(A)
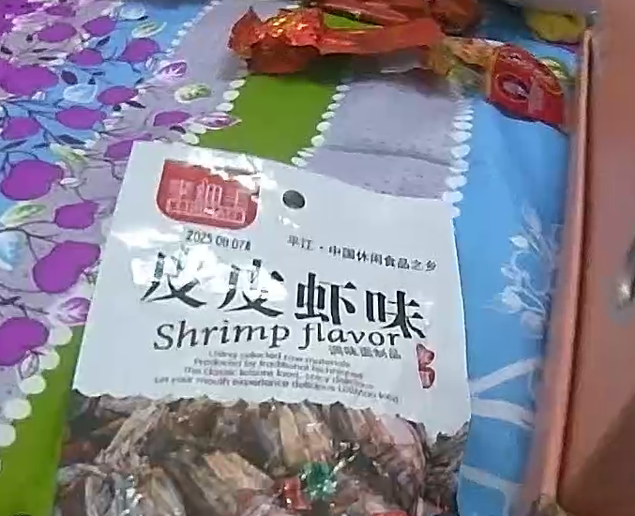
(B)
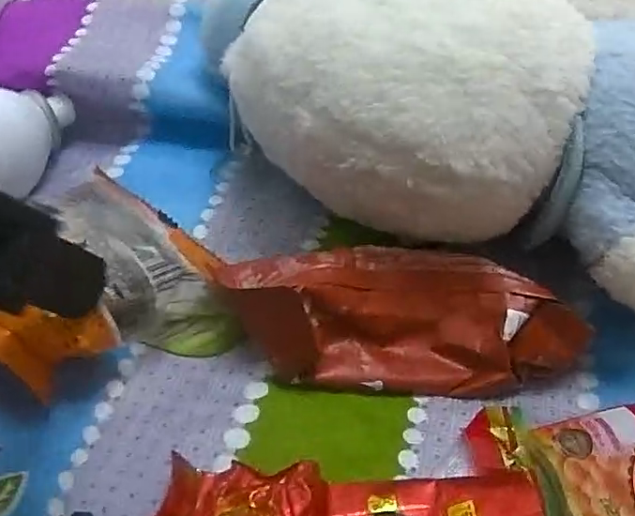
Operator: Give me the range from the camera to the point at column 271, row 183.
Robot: 0.292 metres
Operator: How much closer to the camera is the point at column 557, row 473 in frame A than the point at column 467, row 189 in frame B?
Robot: 0.065 metres
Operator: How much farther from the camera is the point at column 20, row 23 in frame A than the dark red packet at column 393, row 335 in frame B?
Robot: 0.133 metres
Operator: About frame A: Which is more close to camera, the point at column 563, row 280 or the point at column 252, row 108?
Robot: the point at column 563, row 280
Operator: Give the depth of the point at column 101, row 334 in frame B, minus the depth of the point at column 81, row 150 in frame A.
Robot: -0.073 metres
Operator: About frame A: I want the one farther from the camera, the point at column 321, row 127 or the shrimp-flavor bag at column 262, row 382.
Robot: the point at column 321, row 127
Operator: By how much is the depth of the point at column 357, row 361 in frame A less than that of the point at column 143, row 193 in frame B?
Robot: 0.091 metres
